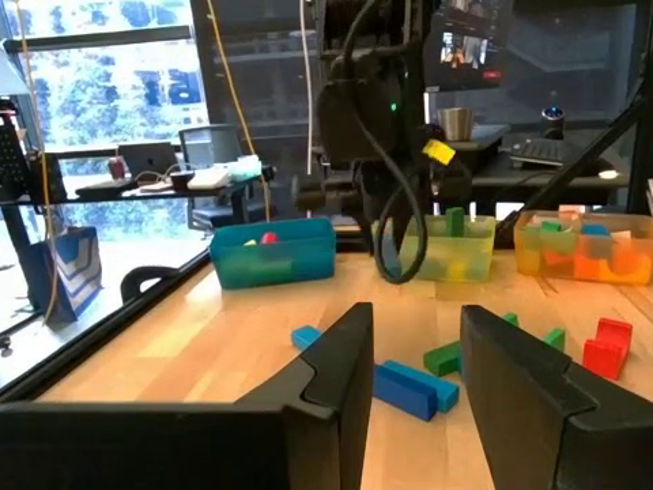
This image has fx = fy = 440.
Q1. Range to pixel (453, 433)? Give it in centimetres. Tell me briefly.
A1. Pixel (453, 433) appears at a camera distance of 33.3 centimetres.

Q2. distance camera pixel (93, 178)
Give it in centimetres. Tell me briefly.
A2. In camera coordinates, pixel (93, 178) has a depth of 267.4 centimetres.

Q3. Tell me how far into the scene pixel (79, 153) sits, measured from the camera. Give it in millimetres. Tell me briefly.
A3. Looking through the camera, pixel (79, 153) is about 3541 millimetres away.

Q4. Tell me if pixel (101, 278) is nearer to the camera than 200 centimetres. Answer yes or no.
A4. no

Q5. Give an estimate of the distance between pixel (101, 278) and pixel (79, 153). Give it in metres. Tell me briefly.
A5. The distance separating pixel (101, 278) and pixel (79, 153) is roughly 1.081 metres.

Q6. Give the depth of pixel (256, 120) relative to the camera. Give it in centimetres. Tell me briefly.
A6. From the lens, pixel (256, 120) is about 329.0 centimetres away.

